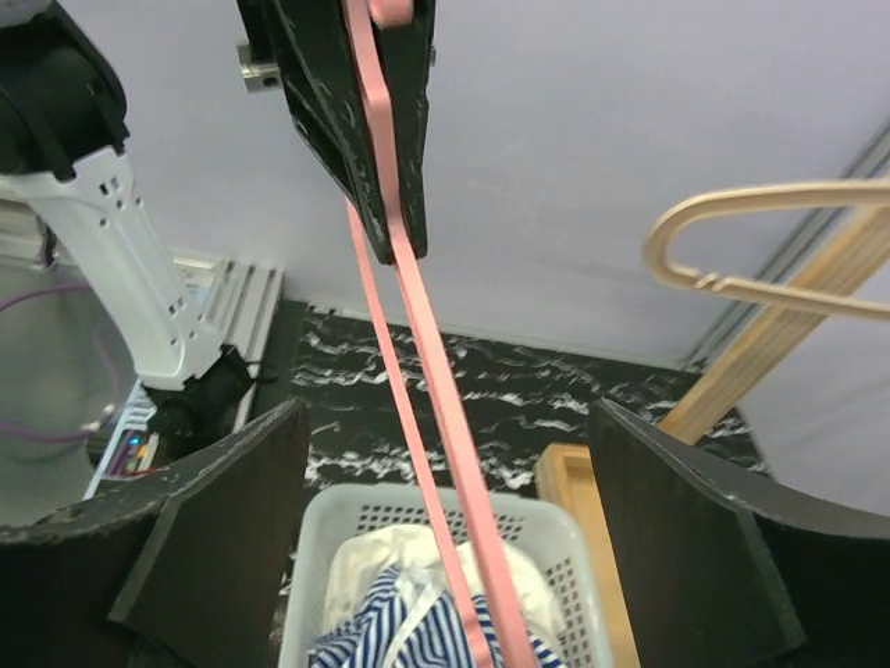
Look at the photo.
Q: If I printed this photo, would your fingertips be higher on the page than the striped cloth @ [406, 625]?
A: Yep
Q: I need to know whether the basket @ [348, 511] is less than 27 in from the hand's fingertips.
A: Yep
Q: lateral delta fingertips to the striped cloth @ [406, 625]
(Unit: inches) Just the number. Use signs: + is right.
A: -1.2
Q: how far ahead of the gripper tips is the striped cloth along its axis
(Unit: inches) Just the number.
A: 0.6
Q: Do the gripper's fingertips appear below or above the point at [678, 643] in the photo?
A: Above
